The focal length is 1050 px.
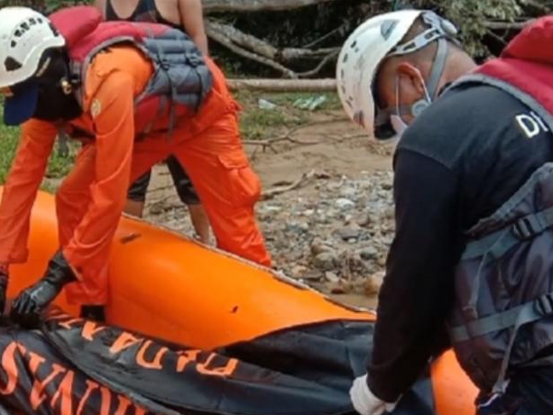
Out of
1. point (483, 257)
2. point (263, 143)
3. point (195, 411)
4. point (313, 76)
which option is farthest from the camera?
point (313, 76)

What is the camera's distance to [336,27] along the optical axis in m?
8.86

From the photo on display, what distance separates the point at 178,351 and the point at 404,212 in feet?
4.54

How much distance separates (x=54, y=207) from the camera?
3531mm

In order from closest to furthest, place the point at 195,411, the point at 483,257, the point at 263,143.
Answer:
1. the point at 483,257
2. the point at 195,411
3. the point at 263,143

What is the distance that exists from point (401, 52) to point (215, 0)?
7.07 meters

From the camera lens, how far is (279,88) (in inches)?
308

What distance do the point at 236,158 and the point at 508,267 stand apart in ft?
6.33

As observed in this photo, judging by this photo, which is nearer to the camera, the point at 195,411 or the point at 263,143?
the point at 195,411

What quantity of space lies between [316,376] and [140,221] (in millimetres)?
1126

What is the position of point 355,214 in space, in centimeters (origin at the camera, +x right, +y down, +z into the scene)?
(38, 3, 510)

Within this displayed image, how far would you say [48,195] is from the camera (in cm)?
369

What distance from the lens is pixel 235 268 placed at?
3.03 meters

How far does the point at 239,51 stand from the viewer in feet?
28.1

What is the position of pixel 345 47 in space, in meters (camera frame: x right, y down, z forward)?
(0.12, -0.28, 1.83)

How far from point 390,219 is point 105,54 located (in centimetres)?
229

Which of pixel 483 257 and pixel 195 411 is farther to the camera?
pixel 195 411

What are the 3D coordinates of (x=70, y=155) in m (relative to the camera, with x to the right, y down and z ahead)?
(-1.24, -0.31, 6.36)

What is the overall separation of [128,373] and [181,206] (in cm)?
283

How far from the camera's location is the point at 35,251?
3.42m

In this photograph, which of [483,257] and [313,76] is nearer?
[483,257]

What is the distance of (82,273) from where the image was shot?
10.0ft

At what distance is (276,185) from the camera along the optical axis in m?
5.84
